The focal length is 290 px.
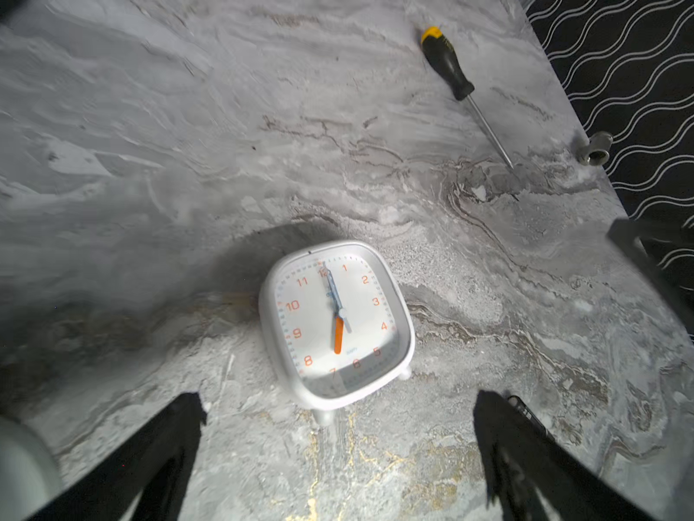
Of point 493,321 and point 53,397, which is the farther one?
point 493,321

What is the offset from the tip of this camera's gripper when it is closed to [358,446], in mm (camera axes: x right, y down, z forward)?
(10, 74, 111)

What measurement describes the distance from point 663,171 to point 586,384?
358 millimetres

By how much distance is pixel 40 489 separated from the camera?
0.141 meters

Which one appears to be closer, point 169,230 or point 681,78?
point 169,230

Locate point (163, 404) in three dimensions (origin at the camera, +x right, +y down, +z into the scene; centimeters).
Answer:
(-10.6, 7.7, 16.8)

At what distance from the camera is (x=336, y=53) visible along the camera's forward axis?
0.291 meters

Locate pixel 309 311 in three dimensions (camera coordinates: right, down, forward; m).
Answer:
(-0.024, 0.030, 0.184)

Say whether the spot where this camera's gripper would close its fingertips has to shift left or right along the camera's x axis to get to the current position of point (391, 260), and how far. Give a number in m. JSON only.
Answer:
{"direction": "right", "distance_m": 0.041}

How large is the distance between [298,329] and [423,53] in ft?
1.150

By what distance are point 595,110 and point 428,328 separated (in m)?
0.521

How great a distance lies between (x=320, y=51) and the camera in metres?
0.282

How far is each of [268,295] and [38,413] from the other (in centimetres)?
12.4

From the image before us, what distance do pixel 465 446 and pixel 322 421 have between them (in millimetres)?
126

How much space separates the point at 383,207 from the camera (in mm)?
267

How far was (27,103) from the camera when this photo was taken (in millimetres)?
171

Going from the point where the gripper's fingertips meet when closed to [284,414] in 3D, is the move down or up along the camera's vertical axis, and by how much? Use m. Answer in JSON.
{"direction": "down", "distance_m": 0.047}

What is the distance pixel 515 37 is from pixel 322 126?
1.393 ft

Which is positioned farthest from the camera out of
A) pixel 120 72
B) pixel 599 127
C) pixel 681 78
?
pixel 599 127

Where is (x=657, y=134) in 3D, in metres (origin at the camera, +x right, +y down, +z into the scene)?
(0.468, -0.179, 0.442)

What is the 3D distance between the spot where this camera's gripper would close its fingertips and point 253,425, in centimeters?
11.6

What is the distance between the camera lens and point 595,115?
19.61 inches

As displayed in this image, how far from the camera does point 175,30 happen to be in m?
0.223

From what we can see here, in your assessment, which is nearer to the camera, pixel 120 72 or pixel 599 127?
pixel 120 72

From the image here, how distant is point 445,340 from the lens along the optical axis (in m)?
0.259

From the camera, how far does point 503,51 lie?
436mm

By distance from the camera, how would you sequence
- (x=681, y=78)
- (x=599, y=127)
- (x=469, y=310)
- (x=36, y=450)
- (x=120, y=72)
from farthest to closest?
(x=599, y=127), (x=681, y=78), (x=469, y=310), (x=120, y=72), (x=36, y=450)
